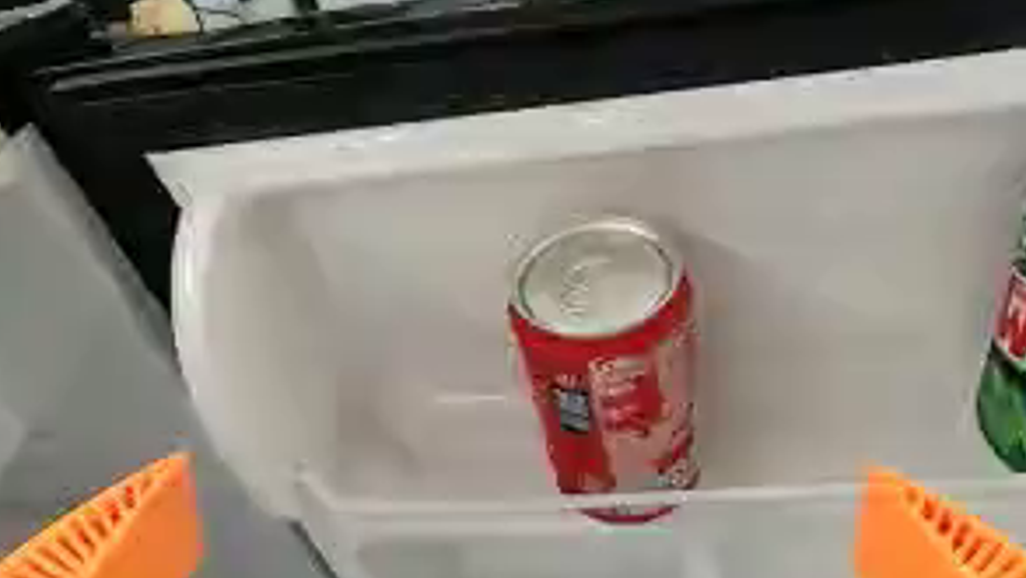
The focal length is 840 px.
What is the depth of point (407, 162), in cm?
26.3
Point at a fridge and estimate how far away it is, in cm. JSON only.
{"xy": [243, 243], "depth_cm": 27.8}
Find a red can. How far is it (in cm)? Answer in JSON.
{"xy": [600, 296], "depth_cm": 25.2}
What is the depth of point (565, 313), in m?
0.25
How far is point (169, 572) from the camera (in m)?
0.17
